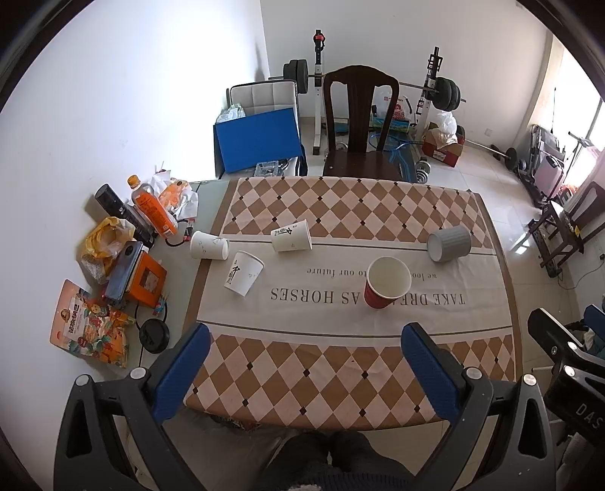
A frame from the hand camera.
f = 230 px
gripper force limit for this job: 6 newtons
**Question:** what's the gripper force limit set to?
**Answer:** the gripper force limit is 6 newtons.

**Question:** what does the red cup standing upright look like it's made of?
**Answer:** it looks like it's made of paper.

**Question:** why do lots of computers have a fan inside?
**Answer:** the fan moves air through to keep the parts from getting too hot.

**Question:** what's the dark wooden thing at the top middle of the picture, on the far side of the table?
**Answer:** it's a chair with a tall back.

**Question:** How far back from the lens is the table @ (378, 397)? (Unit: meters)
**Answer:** about 0.396m

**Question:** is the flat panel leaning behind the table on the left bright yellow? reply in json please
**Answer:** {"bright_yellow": false, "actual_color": "blue"}

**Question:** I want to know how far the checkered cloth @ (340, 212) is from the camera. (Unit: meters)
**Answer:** about 0.636m

